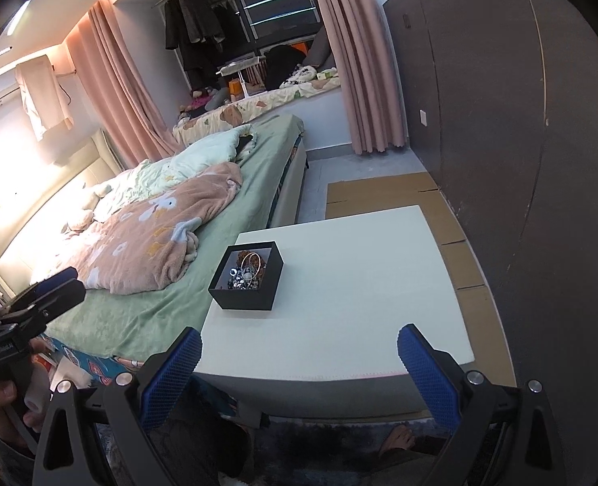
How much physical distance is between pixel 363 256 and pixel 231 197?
52.7cm

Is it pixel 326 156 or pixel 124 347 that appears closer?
pixel 124 347

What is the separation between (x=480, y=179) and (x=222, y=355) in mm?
992

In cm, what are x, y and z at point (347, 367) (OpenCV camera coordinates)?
(6.7, 16.8, 30.4)

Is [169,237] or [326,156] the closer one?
[169,237]

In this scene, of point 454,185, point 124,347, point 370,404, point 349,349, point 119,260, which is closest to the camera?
point 349,349

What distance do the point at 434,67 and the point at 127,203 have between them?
1.72 m

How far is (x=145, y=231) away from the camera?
0.67 m

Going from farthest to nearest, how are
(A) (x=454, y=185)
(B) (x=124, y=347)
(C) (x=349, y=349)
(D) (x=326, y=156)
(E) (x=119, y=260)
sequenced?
(D) (x=326, y=156) > (A) (x=454, y=185) > (E) (x=119, y=260) > (B) (x=124, y=347) > (C) (x=349, y=349)

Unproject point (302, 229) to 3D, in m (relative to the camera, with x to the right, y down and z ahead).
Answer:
(0.009, -0.030, 0.570)

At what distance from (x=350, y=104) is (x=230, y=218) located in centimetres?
131.1

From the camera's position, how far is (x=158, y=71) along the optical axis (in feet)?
5.80

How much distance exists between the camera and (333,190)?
155.8 cm

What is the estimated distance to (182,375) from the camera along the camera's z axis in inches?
3.32

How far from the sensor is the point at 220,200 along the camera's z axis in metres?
0.80

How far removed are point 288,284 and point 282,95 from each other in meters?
1.71

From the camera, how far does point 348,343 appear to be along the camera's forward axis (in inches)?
13.08

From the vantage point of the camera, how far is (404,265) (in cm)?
40.7

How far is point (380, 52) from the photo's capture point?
1234 mm

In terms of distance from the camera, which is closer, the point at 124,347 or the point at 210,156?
the point at 124,347

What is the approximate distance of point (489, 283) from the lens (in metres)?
0.74

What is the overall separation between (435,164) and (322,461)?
150.9 cm

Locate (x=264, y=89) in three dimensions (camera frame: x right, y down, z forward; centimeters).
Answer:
(-29.8, -132.4, 183.4)
